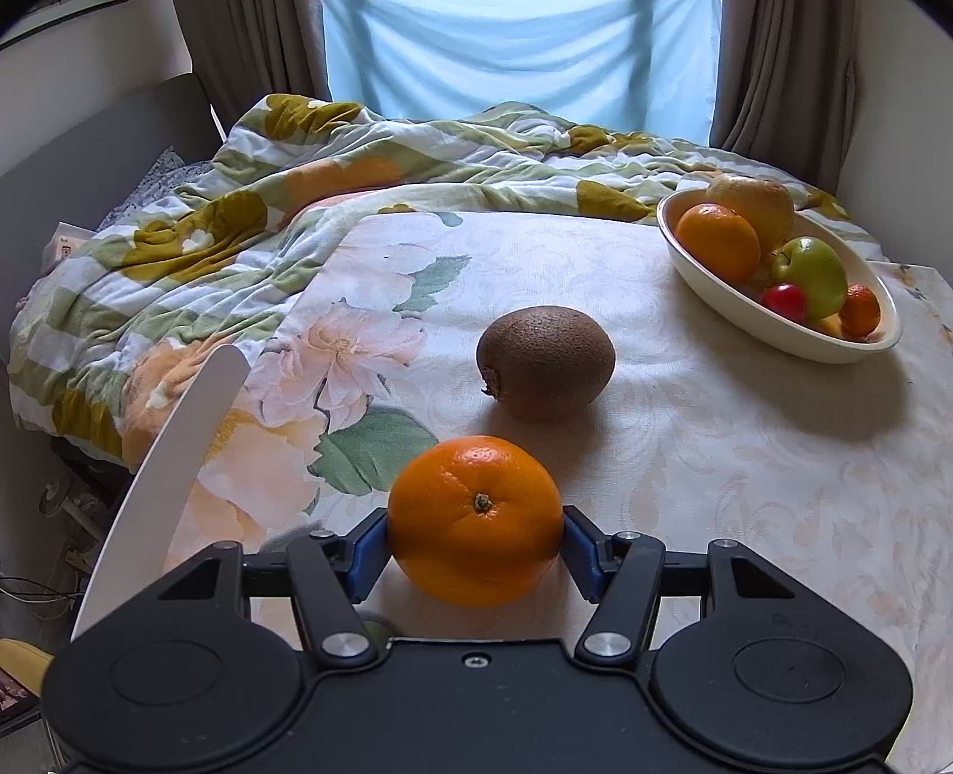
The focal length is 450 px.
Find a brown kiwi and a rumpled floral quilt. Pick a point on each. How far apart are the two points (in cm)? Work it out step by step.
Brown kiwi: pixel (545, 361), depth ≈ 17.5 cm
Rumpled floral quilt: pixel (251, 197), depth ≈ 71.8 cm
Difference across the image ≈ 62.6 cm
Depth difference = 71.8 - 17.5 = 54.3 cm
Total distance = √(difference across the image² + depth difference²) = √(62.6² + 54.3²) = 82.9 cm
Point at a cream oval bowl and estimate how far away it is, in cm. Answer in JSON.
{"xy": [775, 325], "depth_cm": 19.2}
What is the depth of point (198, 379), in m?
0.18
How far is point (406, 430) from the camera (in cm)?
20.0
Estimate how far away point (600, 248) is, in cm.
29.2
